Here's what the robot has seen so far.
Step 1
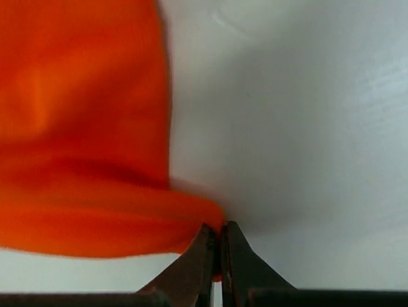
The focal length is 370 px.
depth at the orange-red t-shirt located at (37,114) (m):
0.13
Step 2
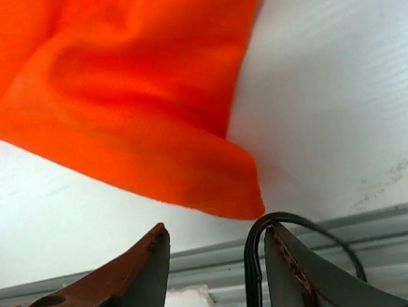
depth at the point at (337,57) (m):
0.13
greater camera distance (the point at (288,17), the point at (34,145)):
point at (34,145)
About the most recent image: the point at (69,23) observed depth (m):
0.14
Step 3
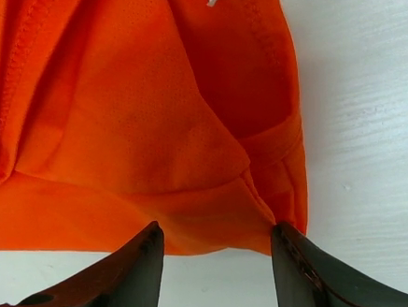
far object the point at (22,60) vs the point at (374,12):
point at (22,60)
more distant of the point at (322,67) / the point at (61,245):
point at (61,245)
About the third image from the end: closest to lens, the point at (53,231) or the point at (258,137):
point at (258,137)
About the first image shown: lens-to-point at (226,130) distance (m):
0.13
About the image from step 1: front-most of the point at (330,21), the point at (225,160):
point at (330,21)
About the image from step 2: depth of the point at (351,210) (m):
0.16
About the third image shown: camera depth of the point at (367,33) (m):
0.13
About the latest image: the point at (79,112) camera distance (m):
0.15
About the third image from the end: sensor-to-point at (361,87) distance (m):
0.11
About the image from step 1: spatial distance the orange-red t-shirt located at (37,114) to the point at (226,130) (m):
0.07
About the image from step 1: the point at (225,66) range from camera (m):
0.12
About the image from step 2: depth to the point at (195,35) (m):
0.13
